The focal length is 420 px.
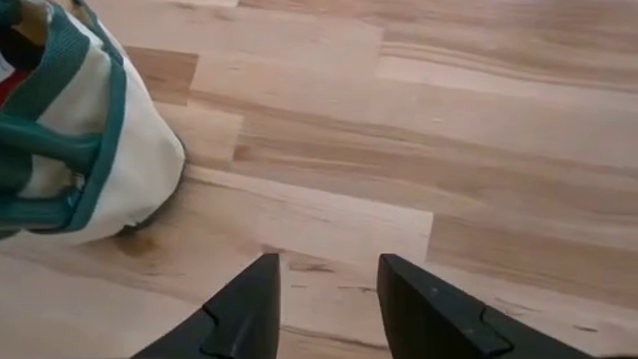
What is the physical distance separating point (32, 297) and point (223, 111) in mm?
202

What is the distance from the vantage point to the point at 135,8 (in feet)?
1.147

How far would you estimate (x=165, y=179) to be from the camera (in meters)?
0.249

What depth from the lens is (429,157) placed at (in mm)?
284

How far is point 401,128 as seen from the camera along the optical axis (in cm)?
29.1

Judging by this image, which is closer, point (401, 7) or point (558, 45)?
point (558, 45)

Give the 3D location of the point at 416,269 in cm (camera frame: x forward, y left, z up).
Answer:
(9.4, -2.2, -2.0)

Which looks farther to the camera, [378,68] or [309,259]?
[378,68]

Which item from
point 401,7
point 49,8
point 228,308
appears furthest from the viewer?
point 401,7

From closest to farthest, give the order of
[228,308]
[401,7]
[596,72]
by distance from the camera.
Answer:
1. [228,308]
2. [596,72]
3. [401,7]

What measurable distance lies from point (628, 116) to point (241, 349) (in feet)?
0.993

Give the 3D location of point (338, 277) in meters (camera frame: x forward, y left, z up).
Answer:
(0.272, -0.012, -0.064)

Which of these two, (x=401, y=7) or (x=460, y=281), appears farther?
(x=401, y=7)

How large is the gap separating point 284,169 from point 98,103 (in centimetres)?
13.5

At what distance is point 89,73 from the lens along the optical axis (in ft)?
0.600

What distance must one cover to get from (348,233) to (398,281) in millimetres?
190

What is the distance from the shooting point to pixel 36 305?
0.974ft

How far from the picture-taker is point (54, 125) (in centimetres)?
17.5

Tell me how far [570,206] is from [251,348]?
0.258 m

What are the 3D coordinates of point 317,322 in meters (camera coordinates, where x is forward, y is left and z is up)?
(0.267, 0.001, -0.093)

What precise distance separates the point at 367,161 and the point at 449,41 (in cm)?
10.3

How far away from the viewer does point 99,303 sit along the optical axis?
0.290 meters

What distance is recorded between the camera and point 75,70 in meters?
0.179
